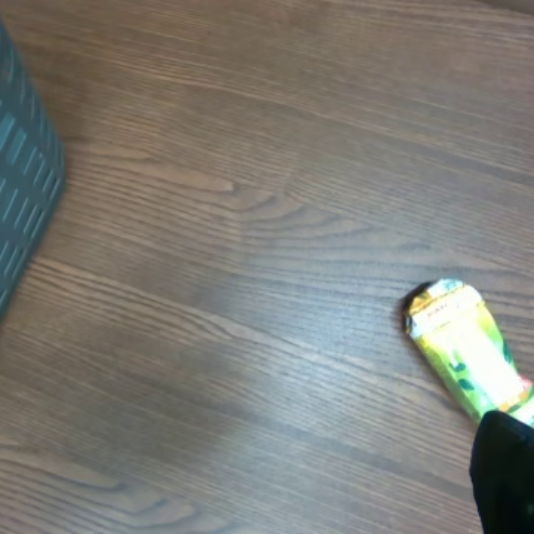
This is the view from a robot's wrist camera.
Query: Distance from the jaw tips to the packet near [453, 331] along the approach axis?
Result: 10.1 in
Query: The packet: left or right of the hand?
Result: right
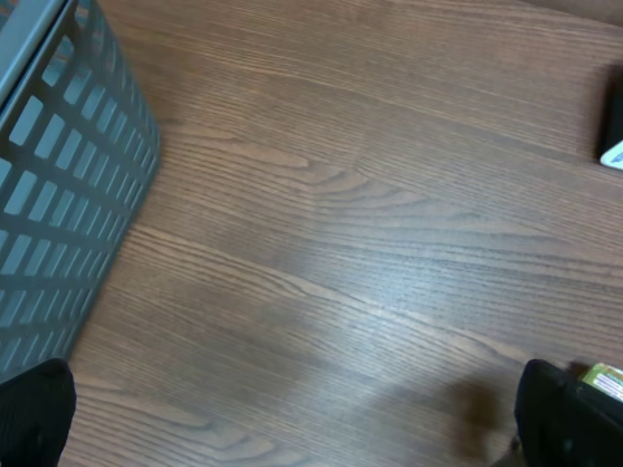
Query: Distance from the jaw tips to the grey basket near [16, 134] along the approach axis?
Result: 5.8 in
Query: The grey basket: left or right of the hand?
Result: left
